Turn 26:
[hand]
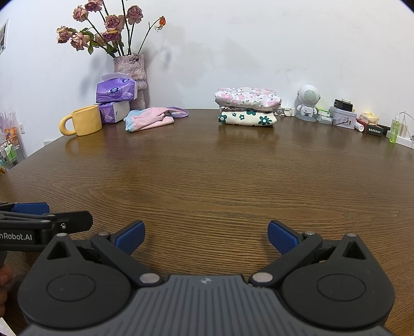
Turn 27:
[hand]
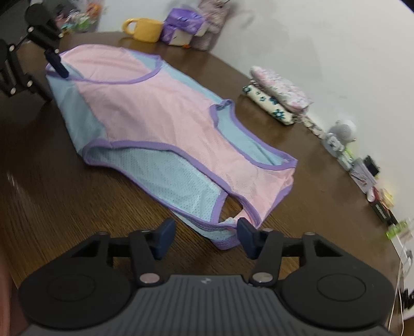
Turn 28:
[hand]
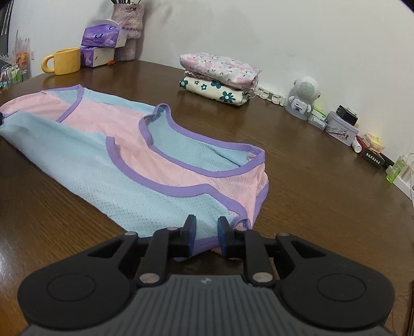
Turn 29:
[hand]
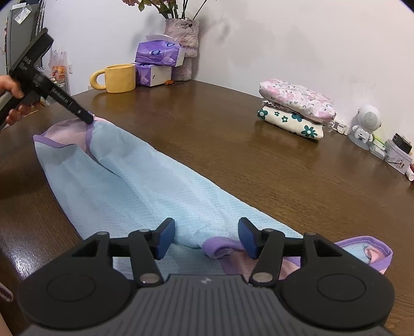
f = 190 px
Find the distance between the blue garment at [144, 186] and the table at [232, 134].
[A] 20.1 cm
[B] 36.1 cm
A
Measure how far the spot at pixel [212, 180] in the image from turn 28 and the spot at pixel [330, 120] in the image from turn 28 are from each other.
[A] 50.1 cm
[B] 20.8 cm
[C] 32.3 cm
A
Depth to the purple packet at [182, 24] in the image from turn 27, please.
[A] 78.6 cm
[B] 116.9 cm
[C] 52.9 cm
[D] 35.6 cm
C
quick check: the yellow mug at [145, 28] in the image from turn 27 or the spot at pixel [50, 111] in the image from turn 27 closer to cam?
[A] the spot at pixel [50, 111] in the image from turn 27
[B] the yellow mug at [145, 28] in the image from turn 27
A
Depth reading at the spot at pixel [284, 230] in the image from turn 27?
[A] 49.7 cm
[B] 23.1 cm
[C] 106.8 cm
B
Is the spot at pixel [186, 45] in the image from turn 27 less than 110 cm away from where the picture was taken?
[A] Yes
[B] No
A
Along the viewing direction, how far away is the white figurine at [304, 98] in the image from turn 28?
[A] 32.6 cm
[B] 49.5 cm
B
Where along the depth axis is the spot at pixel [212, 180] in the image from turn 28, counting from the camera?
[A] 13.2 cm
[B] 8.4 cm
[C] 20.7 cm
C
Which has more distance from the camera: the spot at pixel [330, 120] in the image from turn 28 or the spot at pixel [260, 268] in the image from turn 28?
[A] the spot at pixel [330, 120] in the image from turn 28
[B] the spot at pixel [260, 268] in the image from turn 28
A
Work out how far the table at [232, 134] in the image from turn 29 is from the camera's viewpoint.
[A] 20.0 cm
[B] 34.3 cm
B
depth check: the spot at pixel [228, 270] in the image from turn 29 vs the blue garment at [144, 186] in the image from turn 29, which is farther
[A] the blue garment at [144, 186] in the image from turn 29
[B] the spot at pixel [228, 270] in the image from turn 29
A
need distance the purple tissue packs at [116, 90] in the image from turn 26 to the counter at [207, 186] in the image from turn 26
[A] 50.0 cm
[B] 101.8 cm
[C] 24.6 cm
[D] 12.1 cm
A
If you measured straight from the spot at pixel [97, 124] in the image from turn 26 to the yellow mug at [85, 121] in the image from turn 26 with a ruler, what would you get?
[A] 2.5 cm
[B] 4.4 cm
B
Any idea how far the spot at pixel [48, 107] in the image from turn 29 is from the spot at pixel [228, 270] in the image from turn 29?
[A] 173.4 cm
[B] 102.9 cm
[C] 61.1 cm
C
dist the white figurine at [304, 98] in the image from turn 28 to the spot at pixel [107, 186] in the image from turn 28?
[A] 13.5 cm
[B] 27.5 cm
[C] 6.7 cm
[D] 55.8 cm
D
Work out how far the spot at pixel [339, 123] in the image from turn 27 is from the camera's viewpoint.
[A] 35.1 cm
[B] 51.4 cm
B
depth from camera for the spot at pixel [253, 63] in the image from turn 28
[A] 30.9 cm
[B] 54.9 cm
B
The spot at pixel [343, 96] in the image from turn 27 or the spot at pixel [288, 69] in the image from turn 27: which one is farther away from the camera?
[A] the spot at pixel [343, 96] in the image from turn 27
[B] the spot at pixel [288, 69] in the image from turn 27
B
